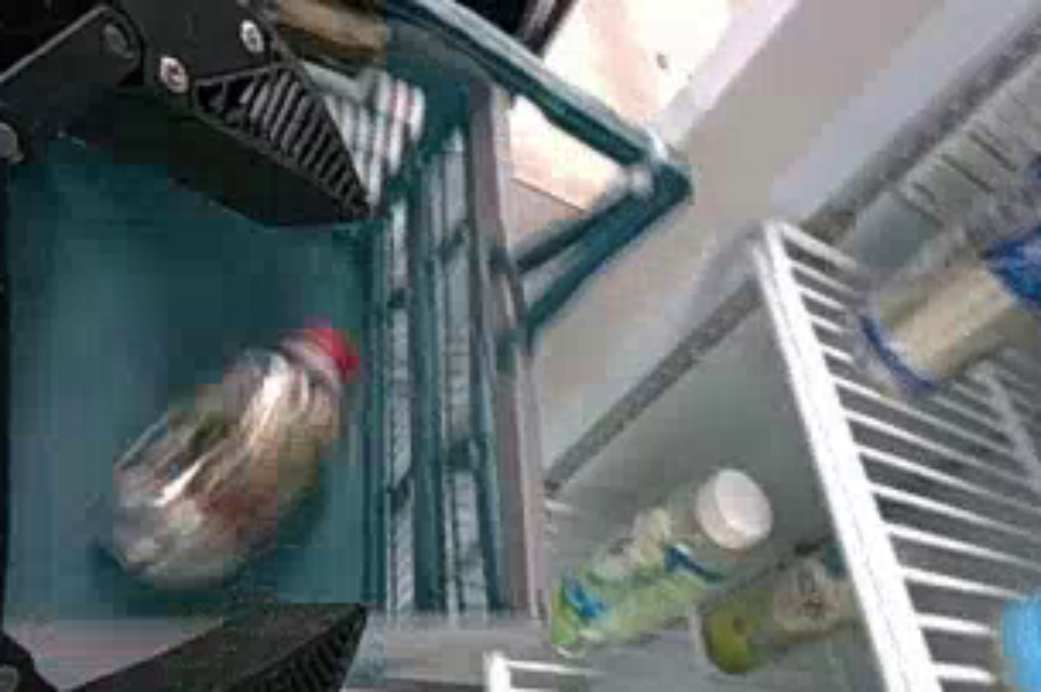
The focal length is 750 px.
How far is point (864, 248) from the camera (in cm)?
38.0
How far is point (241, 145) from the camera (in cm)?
13.9
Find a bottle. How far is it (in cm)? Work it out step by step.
Position in the image: (662, 566)
Opposite edges: (630, 529), (686, 606)
Size in the image = sqrt((686 - 630)**2 + (606 - 529)**2) = 95 px
Actual size ~ 5.6 cm
Distance from the camera = focal length * actual size / size in the image = 750 * 5.6 / 95 = 44.2 cm
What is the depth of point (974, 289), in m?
0.287
